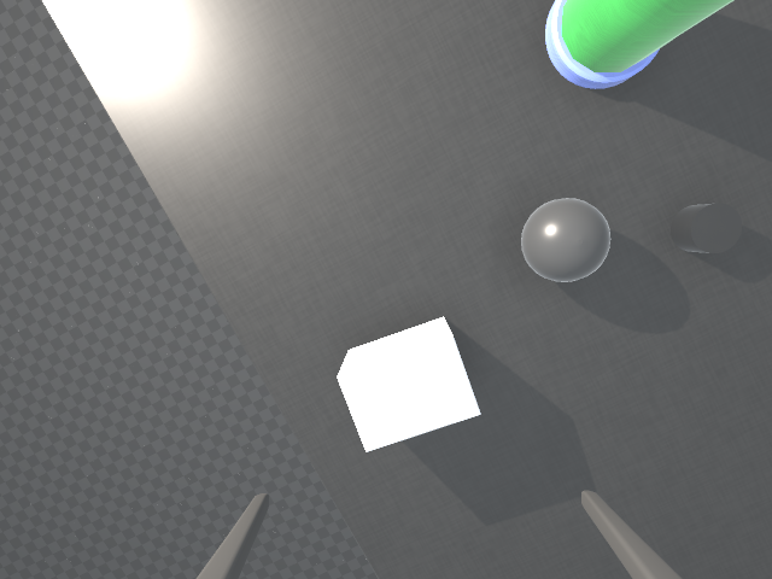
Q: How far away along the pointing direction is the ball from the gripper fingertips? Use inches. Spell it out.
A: Eight inches
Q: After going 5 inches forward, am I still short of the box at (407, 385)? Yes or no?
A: Yes
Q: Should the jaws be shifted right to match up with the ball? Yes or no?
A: Yes
